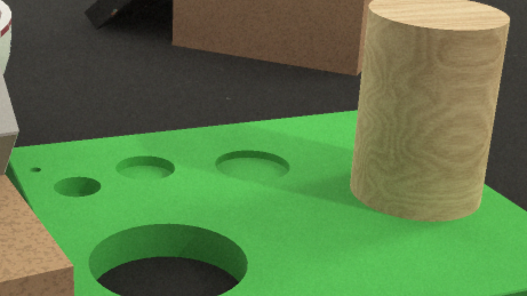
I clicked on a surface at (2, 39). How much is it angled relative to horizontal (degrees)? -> 88
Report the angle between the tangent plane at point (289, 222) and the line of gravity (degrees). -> 90
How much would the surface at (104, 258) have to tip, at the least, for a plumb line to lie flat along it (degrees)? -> 0
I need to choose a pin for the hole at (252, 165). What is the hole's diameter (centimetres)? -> 3
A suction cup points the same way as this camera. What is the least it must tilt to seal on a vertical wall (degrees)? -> 23
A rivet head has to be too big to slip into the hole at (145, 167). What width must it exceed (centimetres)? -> 2
